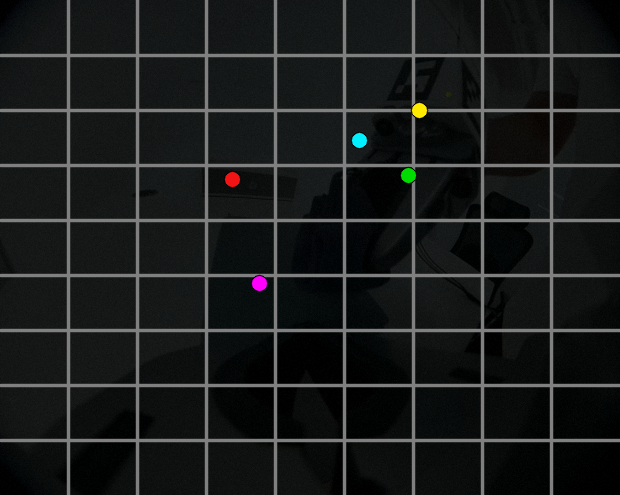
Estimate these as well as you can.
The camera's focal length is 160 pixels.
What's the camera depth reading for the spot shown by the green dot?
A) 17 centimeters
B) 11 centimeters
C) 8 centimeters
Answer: B) 11 centimeters
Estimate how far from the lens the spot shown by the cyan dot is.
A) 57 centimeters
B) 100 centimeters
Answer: A) 57 centimeters
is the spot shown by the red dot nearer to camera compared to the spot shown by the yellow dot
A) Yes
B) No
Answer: B) No
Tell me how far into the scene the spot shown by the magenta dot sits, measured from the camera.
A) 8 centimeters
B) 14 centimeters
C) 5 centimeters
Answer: B) 14 centimeters
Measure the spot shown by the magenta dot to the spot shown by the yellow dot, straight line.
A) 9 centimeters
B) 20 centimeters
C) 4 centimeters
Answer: B) 20 centimeters
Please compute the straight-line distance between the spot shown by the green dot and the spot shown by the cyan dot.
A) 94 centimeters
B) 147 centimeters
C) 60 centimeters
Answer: C) 60 centimeters
